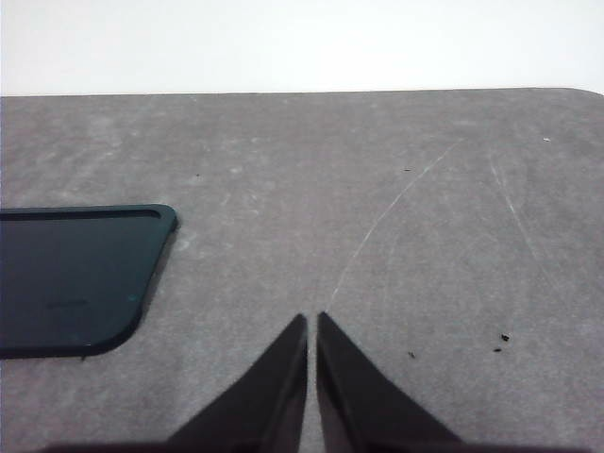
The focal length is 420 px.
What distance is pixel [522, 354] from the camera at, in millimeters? 253 mm
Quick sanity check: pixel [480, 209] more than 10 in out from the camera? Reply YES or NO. YES
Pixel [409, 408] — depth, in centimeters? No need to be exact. 7 cm
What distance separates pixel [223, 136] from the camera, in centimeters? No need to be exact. 53 cm
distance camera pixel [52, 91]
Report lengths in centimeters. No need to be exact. 66 cm
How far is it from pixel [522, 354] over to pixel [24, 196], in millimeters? 437 mm
